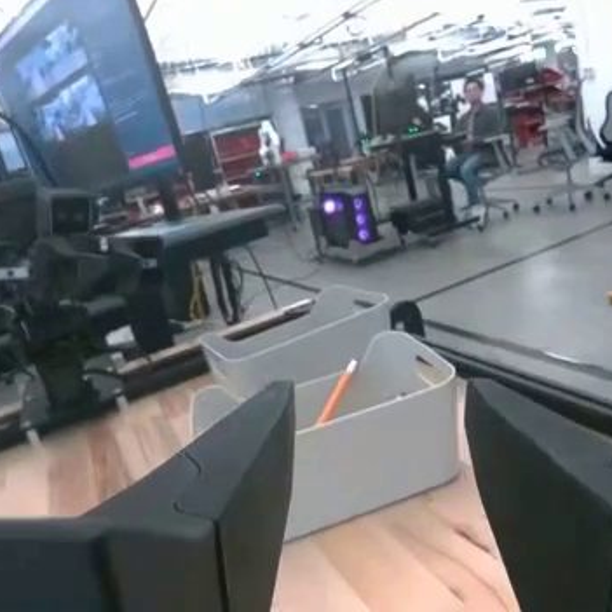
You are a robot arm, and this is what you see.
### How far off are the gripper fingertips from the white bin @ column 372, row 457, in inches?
11.7 in

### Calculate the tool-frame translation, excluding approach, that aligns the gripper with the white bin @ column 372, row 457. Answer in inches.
0.8 in to the right, then 7.2 in down

